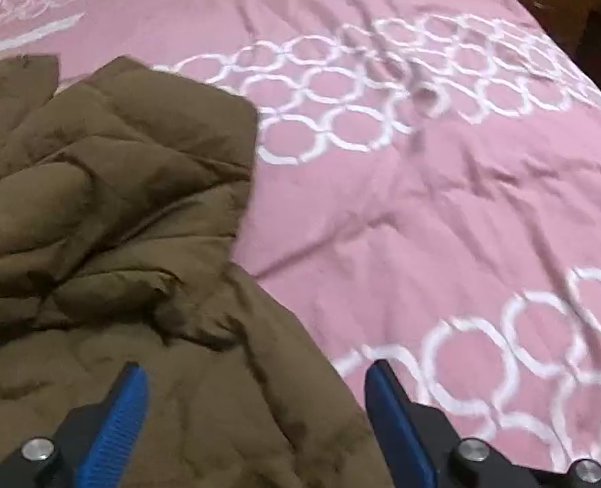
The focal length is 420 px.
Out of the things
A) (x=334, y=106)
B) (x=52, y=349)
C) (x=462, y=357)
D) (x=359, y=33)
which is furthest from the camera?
(x=359, y=33)

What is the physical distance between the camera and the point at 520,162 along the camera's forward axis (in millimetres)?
326

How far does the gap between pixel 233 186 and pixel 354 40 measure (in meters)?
0.277

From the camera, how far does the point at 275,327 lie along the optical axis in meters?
0.202

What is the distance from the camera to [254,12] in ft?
1.605

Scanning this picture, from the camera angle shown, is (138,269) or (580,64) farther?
(580,64)

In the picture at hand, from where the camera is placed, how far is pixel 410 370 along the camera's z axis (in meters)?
0.225

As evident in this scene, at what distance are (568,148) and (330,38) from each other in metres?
0.281

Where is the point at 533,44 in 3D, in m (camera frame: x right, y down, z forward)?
(0.317, -0.263, 0.458)

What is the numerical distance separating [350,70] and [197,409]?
354 millimetres

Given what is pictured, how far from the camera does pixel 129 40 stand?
1.499ft

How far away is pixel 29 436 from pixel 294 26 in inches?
18.97

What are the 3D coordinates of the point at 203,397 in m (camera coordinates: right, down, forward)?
(-0.043, 0.069, 0.179)

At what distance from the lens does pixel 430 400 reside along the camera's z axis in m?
0.214

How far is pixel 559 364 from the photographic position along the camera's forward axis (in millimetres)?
220

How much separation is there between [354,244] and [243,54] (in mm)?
271

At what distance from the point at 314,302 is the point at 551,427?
164mm

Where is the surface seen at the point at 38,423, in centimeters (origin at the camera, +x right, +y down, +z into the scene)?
(-12.5, 8.8, 16.4)

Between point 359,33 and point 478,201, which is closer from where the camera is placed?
point 478,201

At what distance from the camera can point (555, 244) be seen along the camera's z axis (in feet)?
0.909

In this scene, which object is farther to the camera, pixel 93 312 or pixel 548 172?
pixel 548 172

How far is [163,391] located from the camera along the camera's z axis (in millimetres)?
180

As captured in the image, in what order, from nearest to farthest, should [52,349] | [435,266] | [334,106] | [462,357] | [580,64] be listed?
[52,349] < [462,357] < [435,266] < [334,106] < [580,64]
